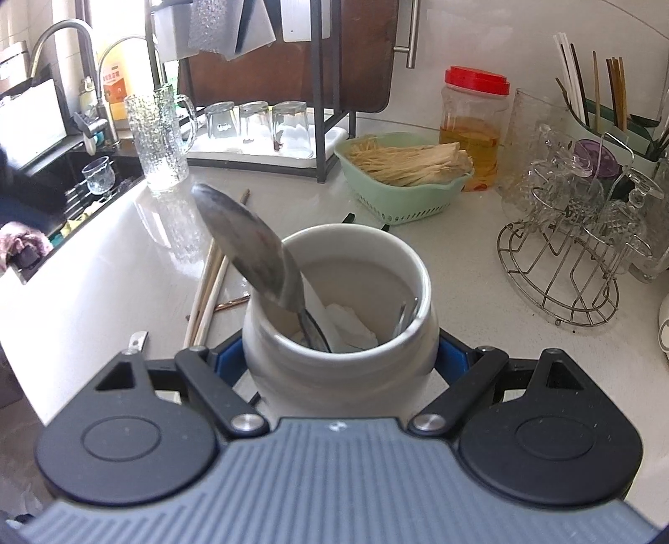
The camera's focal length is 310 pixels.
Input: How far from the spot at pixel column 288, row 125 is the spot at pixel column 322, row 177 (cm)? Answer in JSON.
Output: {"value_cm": 11.1}
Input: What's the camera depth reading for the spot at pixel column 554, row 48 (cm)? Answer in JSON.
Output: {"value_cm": 29.9}
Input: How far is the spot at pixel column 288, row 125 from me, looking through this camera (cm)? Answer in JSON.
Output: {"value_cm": 44.3}
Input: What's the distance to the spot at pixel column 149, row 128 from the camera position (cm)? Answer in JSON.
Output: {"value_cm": 36.9}
